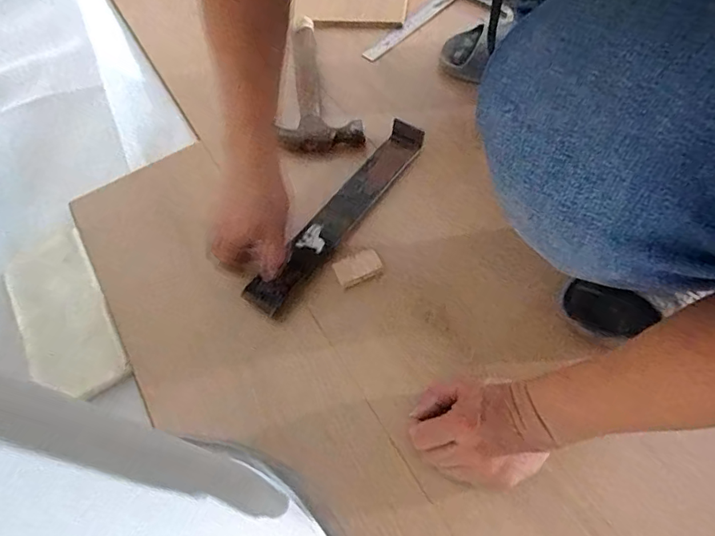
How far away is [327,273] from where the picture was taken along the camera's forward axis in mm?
554

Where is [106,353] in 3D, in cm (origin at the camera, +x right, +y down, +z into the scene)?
(-29.0, 9.9, 53.2)

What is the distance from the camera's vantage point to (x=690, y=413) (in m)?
0.316

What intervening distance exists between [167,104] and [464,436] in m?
0.663

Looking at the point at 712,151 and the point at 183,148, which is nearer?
the point at 712,151

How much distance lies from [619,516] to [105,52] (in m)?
0.975

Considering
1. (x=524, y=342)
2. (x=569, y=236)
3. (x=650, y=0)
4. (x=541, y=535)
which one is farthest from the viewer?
(x=524, y=342)

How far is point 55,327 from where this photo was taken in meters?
0.551

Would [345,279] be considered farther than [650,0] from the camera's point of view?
Yes

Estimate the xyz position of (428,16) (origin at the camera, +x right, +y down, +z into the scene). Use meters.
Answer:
(0.120, -0.425, 0.778)

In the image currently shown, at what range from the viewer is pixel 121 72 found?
2.516 feet

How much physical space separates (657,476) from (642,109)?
1.385 feet

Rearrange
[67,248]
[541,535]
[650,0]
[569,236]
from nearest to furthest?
[650,0]
[569,236]
[541,535]
[67,248]

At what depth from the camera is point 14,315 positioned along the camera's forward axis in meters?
0.588

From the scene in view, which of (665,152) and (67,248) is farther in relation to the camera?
(67,248)

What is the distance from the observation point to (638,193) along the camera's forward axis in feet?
0.584

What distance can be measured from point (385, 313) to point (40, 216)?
0.504 metres

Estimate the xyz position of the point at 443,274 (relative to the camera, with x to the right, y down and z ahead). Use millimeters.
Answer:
(104, 8, 554)

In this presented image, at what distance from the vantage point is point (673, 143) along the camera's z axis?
168 mm

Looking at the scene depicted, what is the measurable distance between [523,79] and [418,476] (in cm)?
39.3

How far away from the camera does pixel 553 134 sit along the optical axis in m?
0.186

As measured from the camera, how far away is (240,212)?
0.479 meters

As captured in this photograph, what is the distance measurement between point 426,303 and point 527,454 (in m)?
0.189
